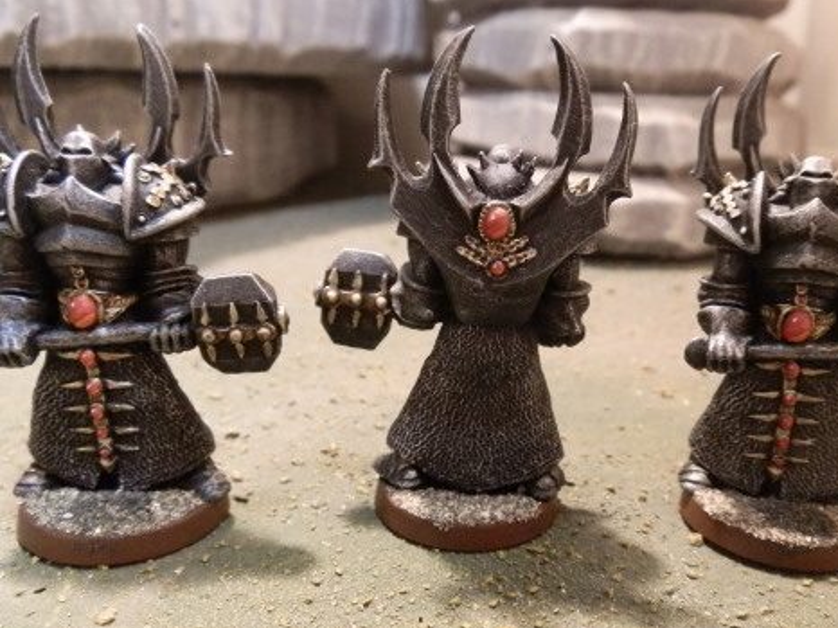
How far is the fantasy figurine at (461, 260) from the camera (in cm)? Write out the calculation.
Endpoints: (553, 36), (438, 549)
Real size ~ 6.8 cm
Size in pixels = sqrt((553 - 438)**2 + (549 - 36)**2) = 526 px
Focal length ~ 780 px
Depth = focal length * real size / size in pixels = 780 * 6.8 / 526 = 10.1 cm
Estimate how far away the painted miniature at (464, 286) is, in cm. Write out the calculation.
Endpoints: (553, 36), (438, 549)
Real size ~ 6.8 cm
Size in pixels = sqrt((553 - 438)**2 + (549 - 36)**2) = 526 px
Depth = focal length * real size / size in pixels = 780 * 6.8 / 526 = 10.1 cm
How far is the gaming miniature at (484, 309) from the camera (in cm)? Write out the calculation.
Endpoints: (553, 36), (438, 549)
Real size ~ 6.8 cm
Size in pixels = sqrt((553 - 438)**2 + (549 - 36)**2) = 526 px
Depth = focal length * real size / size in pixels = 780 * 6.8 / 526 = 10.1 cm
